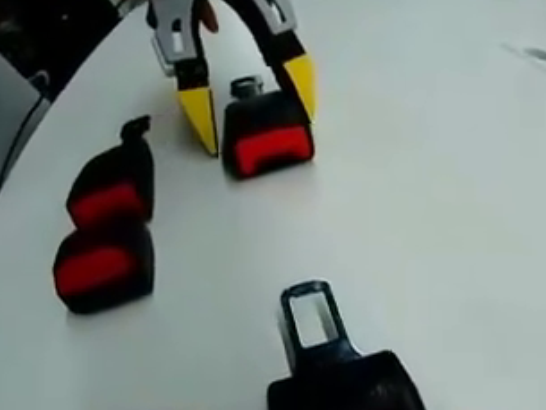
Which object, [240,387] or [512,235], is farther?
[512,235]

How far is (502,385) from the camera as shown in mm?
111

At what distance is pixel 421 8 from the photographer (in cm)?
50.6

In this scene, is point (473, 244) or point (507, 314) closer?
point (507, 314)

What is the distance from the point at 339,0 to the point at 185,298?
0.594 metres

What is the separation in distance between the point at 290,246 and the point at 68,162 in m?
0.245

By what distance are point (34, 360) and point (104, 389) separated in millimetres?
54

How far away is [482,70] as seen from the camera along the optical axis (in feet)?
1.040

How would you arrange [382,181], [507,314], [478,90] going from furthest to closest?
1. [478,90]
2. [382,181]
3. [507,314]

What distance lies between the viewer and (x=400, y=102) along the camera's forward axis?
28.1 cm

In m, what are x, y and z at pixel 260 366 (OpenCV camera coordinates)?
(-0.006, 0.063, 0.139)

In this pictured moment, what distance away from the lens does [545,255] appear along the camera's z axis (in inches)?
5.94

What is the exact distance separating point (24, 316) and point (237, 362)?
140 mm

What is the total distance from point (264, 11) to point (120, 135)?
0.160 m

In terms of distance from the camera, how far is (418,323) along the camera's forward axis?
0.140 meters

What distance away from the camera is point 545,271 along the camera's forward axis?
5.66 inches

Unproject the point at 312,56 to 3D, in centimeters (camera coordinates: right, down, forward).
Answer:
(3.8, -16.1, 38.5)

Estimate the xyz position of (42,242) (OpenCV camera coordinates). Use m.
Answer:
(-0.163, 0.020, 0.231)

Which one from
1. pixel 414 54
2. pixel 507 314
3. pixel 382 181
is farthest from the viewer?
pixel 414 54

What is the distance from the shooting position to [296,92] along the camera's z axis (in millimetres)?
252

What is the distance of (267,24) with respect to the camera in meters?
0.247

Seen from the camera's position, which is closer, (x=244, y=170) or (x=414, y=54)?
(x=244, y=170)

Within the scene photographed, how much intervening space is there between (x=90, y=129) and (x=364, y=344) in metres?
0.344
